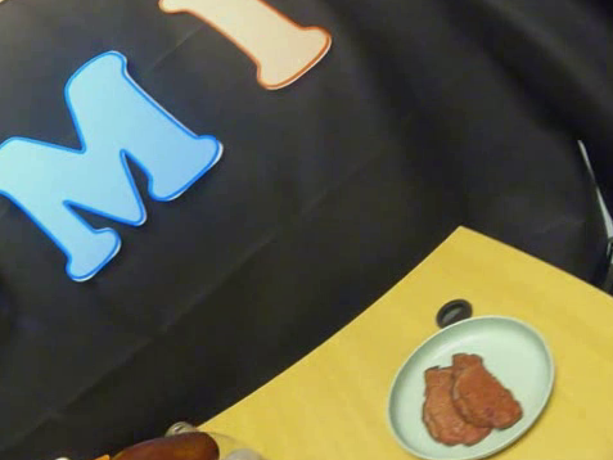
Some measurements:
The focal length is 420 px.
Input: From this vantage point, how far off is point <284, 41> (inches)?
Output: 25.7 inches.
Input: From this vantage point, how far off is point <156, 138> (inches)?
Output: 24.4 inches.
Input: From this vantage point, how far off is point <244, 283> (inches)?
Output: 26.9 inches.
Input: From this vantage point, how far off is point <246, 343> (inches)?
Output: 27.5 inches.
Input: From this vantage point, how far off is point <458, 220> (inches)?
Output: 30.8 inches.
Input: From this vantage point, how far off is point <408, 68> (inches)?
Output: 27.7 inches.
